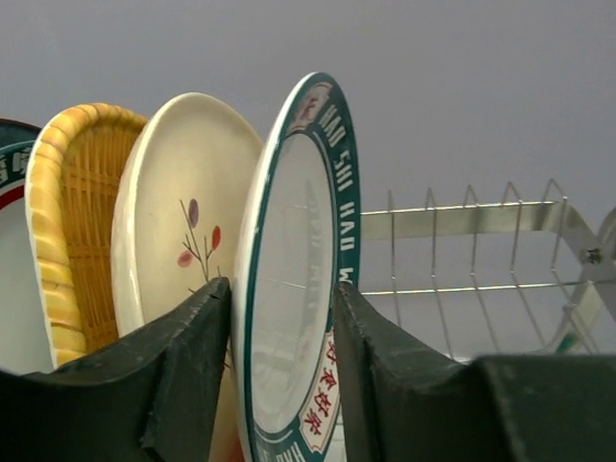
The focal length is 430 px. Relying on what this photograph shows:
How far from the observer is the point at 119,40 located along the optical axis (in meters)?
0.381

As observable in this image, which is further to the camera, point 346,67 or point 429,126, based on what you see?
point 429,126

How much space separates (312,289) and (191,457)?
6.71 inches

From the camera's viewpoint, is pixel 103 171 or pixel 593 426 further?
pixel 103 171

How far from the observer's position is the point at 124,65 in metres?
0.394

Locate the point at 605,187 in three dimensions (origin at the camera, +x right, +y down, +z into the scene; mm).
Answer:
(313, -46, 458)

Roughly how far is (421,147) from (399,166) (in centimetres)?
2.9

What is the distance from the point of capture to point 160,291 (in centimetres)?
14.9

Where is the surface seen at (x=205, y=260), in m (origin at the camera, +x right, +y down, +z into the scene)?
(-0.044, 0.013, 0.186)

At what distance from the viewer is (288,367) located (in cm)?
23.8

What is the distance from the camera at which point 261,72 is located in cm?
39.6

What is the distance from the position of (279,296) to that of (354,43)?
25.4 cm

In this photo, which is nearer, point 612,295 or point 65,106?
point 612,295

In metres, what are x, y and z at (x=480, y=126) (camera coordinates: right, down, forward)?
(0.166, -0.100, 0.420)

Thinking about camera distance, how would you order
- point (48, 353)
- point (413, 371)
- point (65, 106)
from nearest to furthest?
point (413, 371)
point (48, 353)
point (65, 106)

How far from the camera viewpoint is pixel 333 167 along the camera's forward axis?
27.0 centimetres

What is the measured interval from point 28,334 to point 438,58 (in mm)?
370

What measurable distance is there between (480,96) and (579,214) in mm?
147

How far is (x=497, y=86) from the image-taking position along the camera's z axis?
39.7 centimetres

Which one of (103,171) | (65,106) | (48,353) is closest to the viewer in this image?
(103,171)

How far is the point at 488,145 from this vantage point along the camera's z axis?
0.432 m

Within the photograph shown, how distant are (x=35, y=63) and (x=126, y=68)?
0.086 m

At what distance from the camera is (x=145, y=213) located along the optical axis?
148 millimetres
